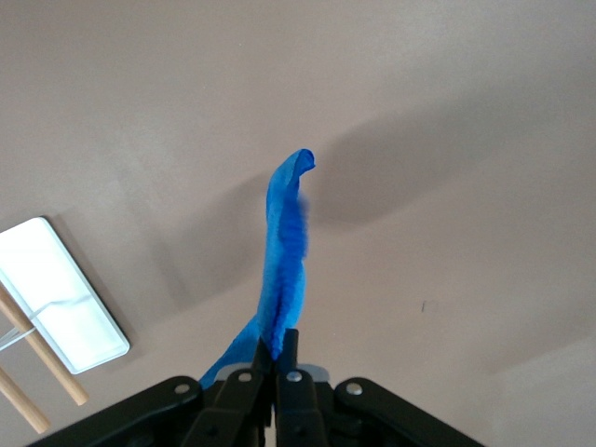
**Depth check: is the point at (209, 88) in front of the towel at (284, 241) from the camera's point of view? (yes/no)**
no

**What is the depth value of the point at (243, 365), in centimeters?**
13 centimeters

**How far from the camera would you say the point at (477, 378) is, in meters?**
0.60 meters

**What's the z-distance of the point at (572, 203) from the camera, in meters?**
0.52 meters

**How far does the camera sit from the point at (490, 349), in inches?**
23 inches

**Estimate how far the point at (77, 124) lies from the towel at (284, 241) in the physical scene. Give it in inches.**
18 inches

